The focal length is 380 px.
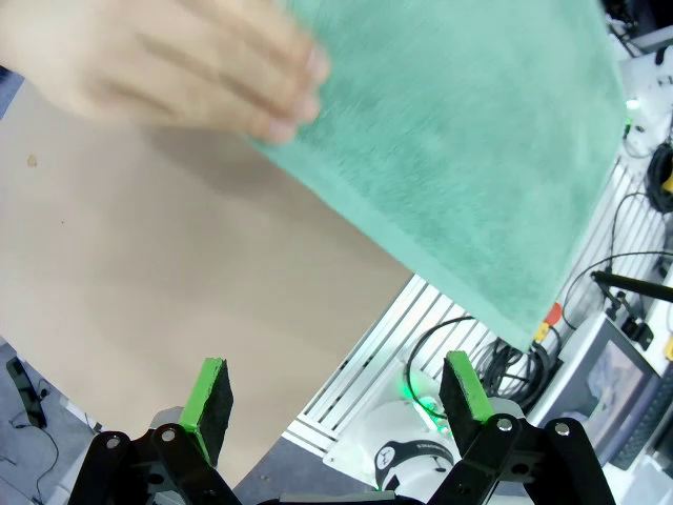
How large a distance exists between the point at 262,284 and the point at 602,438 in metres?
0.813

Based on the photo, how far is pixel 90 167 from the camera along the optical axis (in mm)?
400

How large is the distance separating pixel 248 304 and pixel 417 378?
33.8 centimetres

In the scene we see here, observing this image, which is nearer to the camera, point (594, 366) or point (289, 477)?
point (594, 366)

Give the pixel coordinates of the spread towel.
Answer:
(464,137)

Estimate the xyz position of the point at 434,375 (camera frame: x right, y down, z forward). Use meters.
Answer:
(0.172, 0.201, 0.631)

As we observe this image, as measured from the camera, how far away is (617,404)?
640 millimetres

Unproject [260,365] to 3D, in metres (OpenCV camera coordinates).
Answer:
(-0.094, 0.131, 0.456)

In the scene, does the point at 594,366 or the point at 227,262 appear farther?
the point at 594,366

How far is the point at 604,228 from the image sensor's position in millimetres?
636

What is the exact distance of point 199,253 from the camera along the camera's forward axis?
43.0 centimetres

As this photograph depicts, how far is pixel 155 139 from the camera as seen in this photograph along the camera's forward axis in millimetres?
405

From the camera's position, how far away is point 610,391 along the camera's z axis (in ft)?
2.062

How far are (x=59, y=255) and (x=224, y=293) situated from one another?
237mm

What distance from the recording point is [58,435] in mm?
1317

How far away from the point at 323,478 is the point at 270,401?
3.803 ft

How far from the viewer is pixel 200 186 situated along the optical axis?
0.420 meters

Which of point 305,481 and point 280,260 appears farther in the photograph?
point 305,481
